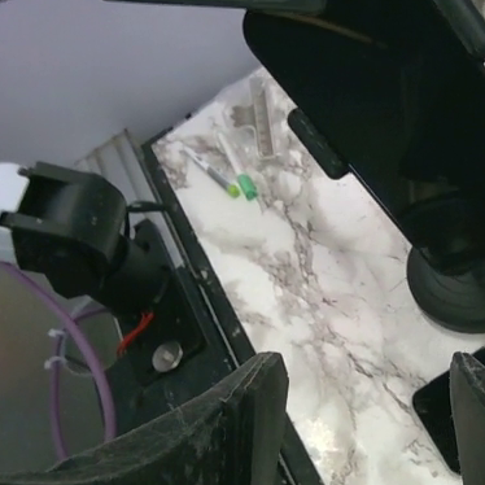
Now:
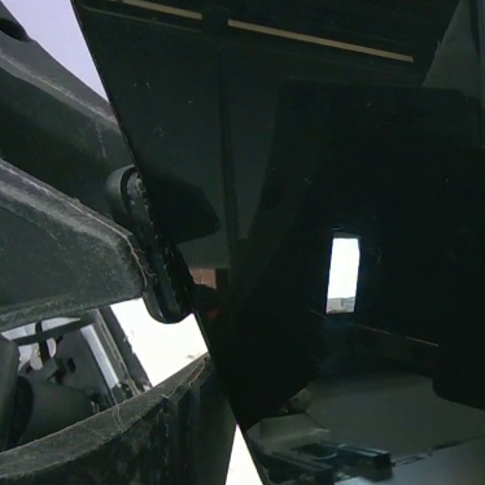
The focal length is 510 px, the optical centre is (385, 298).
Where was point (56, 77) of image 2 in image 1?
out of view
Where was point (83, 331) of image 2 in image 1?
[156, 223]
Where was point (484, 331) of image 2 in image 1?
moved
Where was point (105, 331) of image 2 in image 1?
[176, 226]
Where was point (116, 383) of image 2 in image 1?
[181, 264]
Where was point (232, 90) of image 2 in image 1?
out of view
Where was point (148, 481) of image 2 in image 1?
on the gripper
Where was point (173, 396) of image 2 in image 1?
on the gripper
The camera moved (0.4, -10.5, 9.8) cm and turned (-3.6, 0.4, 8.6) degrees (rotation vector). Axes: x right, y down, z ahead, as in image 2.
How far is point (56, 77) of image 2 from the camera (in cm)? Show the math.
Same point in image 1: out of view, so can't triangulate
Depth ~ 12.8 cm
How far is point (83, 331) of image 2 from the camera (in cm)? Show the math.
Same point in image 1: (156, 223)
Lens distortion: small
Corrected for the turn = (156, 223) rotated by (3.6, -0.4, -8.6) degrees = (138, 226)
Shift in y = 226 - 331 = -105 px
Pixels from centre = 226 - 298 = -72 px
Depth = (focal length * move down - pixels from centre * move ahead) / shift = (510 * (-10.5) - (-72) * 9.8) / (-105) = (-5355 - (-705.6)) / (-105) = -4649.4 / (-105) = 44.3 cm
